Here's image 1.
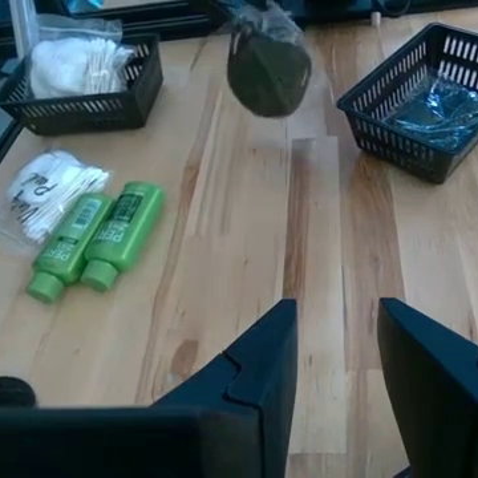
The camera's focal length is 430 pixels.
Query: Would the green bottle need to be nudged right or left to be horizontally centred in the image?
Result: right
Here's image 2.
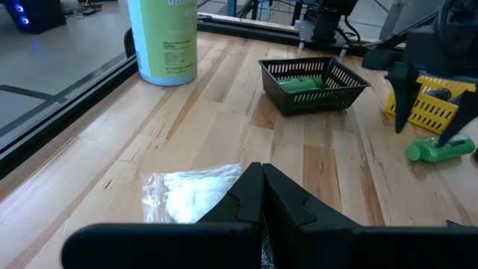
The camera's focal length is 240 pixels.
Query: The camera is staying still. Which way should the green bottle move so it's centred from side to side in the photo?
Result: left
